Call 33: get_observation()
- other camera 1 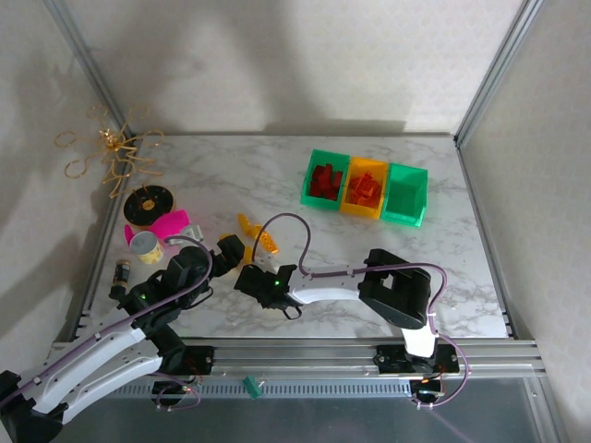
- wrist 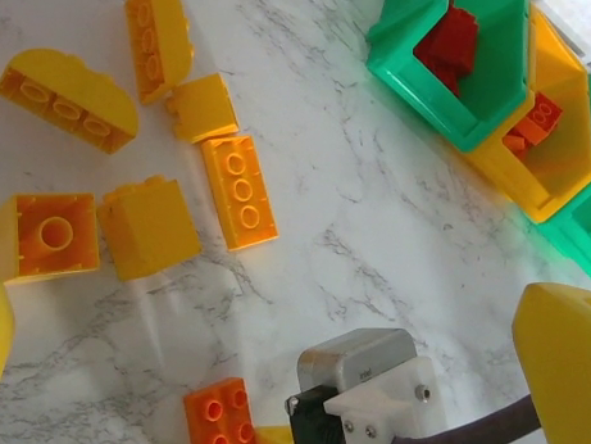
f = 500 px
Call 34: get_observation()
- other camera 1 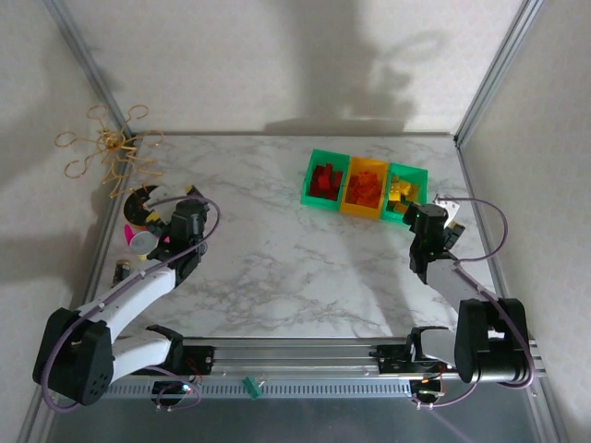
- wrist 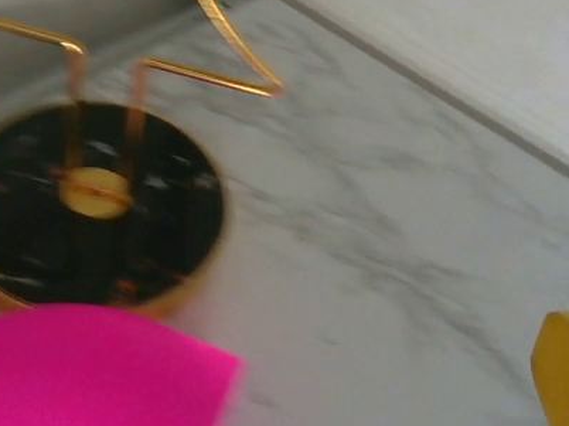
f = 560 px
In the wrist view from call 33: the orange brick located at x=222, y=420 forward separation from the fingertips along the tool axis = 8.1 cm
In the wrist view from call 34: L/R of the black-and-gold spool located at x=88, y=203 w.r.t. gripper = Left
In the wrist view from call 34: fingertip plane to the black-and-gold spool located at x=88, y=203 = 18.2 cm
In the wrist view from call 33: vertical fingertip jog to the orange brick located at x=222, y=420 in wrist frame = Down by 16.7 cm
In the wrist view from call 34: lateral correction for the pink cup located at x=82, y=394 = Left
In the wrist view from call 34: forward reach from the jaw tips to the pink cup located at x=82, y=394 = 6.1 cm
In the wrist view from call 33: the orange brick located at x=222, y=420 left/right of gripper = Left
